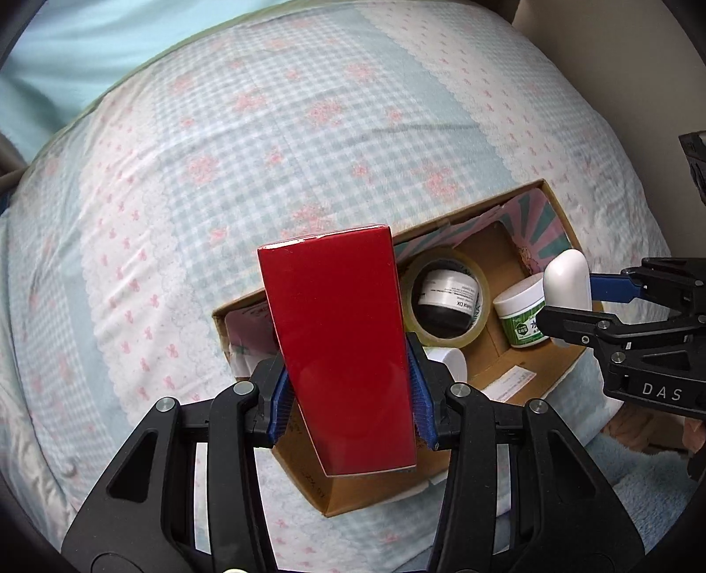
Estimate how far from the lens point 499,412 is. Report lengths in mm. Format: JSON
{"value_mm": 67}
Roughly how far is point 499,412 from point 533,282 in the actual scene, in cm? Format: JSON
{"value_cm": 21.7}
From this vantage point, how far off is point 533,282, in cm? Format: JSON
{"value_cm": 23.2}
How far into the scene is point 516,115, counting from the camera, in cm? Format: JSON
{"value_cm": 34.5}
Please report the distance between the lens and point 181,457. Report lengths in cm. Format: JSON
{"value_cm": 4.9}
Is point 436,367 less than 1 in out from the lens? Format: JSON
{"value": false}
